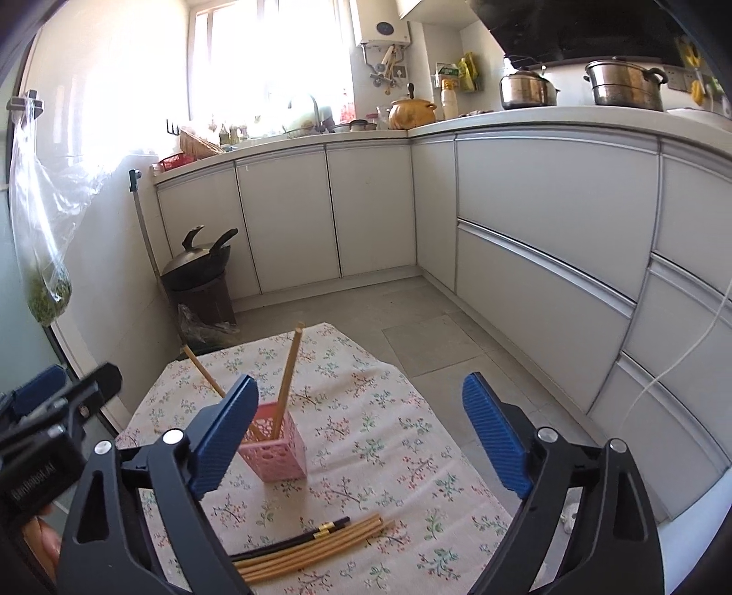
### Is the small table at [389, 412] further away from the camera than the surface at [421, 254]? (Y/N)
N

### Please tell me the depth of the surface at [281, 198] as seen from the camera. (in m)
about 1.148m

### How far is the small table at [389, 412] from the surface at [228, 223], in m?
about 1.085m

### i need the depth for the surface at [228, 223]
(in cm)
about 112.9cm

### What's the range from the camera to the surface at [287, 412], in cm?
about 32.9cm

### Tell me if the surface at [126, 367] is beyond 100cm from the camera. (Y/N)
N

